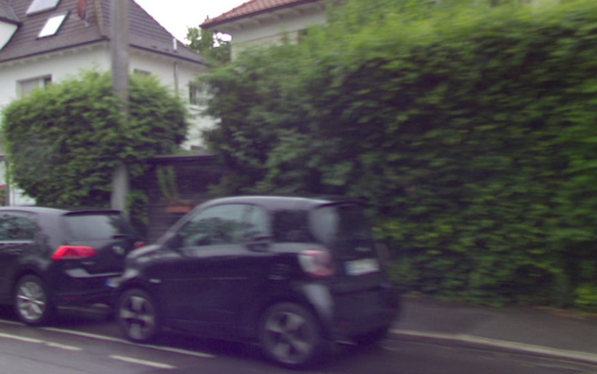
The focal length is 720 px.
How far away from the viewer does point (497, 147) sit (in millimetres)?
9339

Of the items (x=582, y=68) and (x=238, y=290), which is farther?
(x=582, y=68)

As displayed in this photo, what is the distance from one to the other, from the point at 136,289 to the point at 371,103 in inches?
156

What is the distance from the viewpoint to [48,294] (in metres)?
8.07

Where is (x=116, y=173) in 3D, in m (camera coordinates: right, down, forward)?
(-3.19, -0.23, 12.32)

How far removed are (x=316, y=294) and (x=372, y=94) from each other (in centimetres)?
396

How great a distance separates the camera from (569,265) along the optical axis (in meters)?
8.94

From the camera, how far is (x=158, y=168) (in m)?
12.6

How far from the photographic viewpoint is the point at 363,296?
22.7 ft

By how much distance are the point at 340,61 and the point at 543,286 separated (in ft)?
11.9

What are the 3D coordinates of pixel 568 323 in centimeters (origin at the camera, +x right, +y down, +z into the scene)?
(298, 151, 887)

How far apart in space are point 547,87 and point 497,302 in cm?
252

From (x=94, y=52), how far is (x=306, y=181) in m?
18.7

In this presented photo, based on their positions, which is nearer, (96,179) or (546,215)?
(546,215)

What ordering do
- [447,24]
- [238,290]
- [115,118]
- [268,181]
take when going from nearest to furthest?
1. [238,290]
2. [447,24]
3. [268,181]
4. [115,118]

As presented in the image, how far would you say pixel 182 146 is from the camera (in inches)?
541

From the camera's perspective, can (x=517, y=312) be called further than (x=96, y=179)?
No

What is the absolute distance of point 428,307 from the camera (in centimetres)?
964

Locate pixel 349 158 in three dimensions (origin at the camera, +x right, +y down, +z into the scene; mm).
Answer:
(676, -400, 10529)

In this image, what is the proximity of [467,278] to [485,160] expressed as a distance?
1.46 meters

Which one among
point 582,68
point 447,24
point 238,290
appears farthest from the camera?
point 447,24

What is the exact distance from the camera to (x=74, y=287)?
26.4 ft

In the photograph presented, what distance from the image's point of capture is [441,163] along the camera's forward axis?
9.56 m
